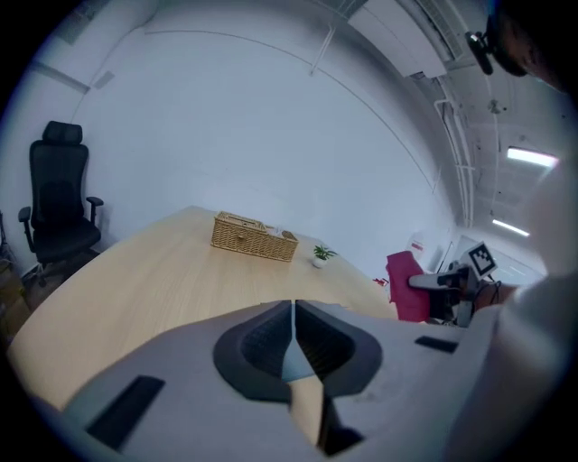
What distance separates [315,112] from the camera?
881mm

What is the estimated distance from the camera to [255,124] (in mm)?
797

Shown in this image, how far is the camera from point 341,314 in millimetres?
79

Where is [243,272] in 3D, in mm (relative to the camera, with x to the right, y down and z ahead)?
(-129, 113, 352)

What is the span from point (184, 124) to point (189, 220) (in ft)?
2.41

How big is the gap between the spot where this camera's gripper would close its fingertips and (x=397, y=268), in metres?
0.27

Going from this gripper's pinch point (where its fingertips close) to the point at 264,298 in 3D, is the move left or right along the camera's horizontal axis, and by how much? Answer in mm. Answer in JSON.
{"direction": "left", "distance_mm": 69}

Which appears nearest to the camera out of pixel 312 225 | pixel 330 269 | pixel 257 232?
pixel 257 232

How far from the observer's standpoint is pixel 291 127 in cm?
87.3

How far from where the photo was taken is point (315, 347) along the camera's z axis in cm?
7.4

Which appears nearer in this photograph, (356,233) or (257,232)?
(257,232)

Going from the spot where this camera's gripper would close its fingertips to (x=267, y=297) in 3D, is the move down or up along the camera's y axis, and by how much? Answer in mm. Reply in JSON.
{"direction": "down", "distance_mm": 101}

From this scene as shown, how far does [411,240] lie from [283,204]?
217.8cm

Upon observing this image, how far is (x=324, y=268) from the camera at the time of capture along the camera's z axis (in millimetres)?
590

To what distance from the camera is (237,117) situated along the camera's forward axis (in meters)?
0.74

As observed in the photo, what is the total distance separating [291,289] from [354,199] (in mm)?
1163

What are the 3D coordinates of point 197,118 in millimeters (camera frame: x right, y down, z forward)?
(-639, -778, 659)

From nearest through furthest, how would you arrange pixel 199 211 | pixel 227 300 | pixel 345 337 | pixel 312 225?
pixel 345 337 → pixel 227 300 → pixel 199 211 → pixel 312 225

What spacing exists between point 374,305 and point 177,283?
57.7 centimetres

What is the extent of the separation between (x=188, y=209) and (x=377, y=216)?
1738 millimetres

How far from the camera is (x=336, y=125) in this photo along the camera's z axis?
3.165 feet

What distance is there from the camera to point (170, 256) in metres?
0.28

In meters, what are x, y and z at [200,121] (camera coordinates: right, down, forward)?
(-0.612, -0.758, 0.675)

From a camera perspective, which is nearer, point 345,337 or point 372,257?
point 345,337

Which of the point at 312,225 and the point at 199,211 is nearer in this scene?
the point at 199,211

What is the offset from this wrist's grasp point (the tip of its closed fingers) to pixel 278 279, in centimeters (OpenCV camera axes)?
(-4.3, 8.8, 27.7)

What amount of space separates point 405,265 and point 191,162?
1190mm
